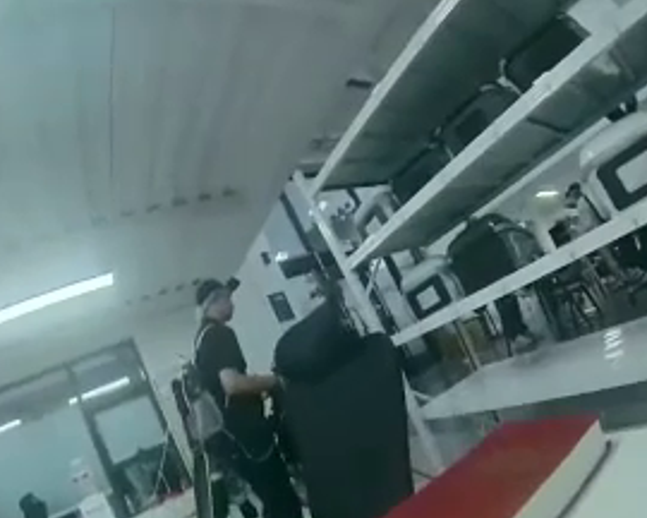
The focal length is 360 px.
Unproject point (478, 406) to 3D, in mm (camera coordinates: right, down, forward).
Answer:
(609, 530, 1270)

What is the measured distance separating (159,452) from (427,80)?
169.53 inches

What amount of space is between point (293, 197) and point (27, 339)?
475.2cm

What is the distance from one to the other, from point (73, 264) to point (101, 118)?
156.4cm

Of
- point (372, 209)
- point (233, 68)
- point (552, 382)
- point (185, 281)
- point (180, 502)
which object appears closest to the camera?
point (552, 382)

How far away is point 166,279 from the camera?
13.361ft

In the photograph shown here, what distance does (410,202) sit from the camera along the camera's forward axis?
4.558 ft

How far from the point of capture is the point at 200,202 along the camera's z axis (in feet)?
10.371

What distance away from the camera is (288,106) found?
2670mm

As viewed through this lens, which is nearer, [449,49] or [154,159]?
[449,49]

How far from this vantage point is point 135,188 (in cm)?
256.4

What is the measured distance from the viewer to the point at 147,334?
163.64 inches

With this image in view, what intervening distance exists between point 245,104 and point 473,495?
261.9 centimetres

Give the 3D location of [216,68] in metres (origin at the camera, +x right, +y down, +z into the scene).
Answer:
(-0.592, -1.163, 2.104)

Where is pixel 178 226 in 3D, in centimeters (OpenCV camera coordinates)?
(-134.6, -34.8, 331.5)

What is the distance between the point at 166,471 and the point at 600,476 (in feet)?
14.391

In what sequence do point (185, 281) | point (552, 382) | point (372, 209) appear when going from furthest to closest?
1. point (185, 281)
2. point (372, 209)
3. point (552, 382)

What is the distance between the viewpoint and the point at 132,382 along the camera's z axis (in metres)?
3.904

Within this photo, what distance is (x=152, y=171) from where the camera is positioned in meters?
2.525

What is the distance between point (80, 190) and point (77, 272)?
1.103m

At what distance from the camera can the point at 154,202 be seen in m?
2.817

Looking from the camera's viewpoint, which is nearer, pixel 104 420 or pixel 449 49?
pixel 449 49

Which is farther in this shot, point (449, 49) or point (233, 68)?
point (233, 68)
